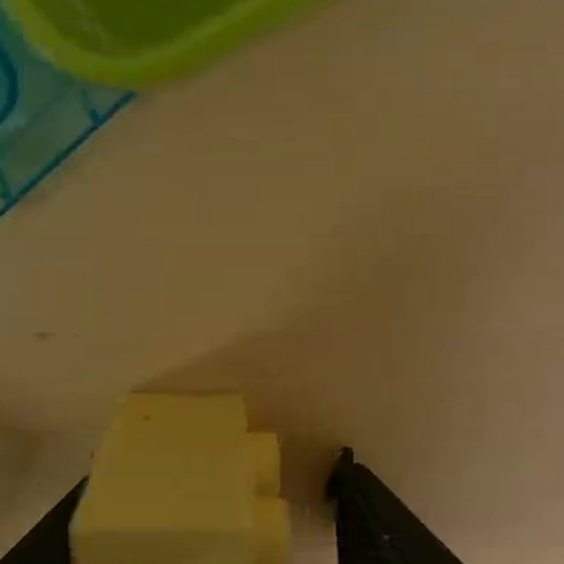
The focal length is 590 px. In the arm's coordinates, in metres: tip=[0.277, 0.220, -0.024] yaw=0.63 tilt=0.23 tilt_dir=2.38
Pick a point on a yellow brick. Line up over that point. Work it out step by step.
Yellow brick: pixel (166, 516)
Spot straight below the gripper: (226, 489)
Error right in the picture ~ -0.005 m
Error up in the picture ~ 0.016 m, ignoring height (the point only appears below the landing spot because of the viewpoint)
Picture right, in the arm's axes = (cos(yaw), sin(yaw)) = (cos(0.63), sin(0.63)) = (0.808, 0.589)
Picture up, in the arm's axes = (-sin(yaw), cos(yaw)) = (-0.589, 0.808)
Move = error right * picture right + error up * picture up = -0.005 * (0.808, 0.589) + 0.016 * (-0.589, 0.808) = (-0.013, 0.010) m
Target = tip + move = (0.277, 0.220) + (-0.013, 0.010) = (0.264, 0.230) m
Distance to move = sqrt((-0.013)**2 + 0.010**2) = 0.016 m
Lined up before moving (within 0.02 m)? 0.016 < 0.02, so yes
